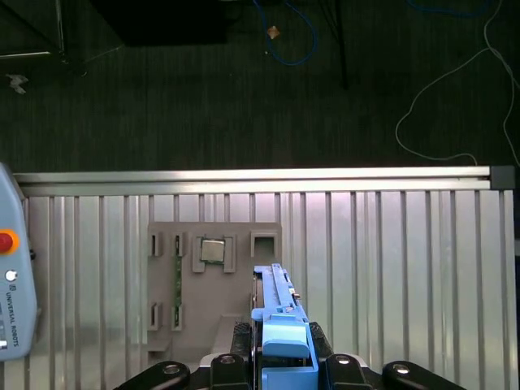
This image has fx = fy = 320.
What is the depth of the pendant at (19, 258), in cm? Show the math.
Physical span ≈ 25.0 cm
Edges: (19, 188), (19, 358)
Span in pixels = 358 − 188 = 170 px
Depth = focal length × physical span / span in pixels = 320 × 25.0 / 170 = 47.1 cm
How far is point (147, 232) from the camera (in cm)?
50.3
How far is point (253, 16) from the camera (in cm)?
135.1
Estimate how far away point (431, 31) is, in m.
1.364
